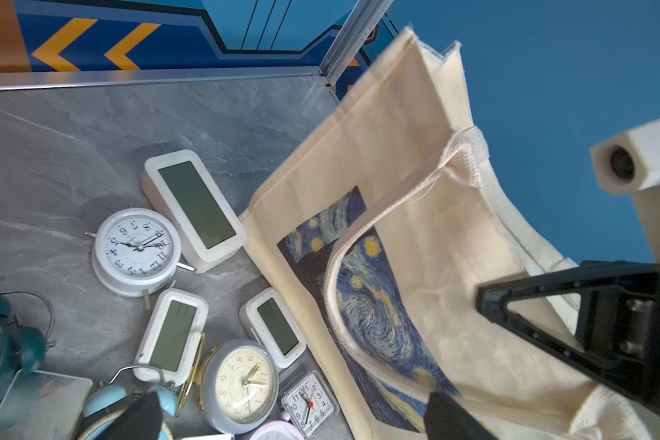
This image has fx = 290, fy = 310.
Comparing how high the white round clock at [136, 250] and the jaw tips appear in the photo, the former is higher.
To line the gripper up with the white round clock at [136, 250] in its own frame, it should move 17.0 centimetres left and 5.7 centimetres down.
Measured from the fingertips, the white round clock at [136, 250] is 27.6 centimetres away.
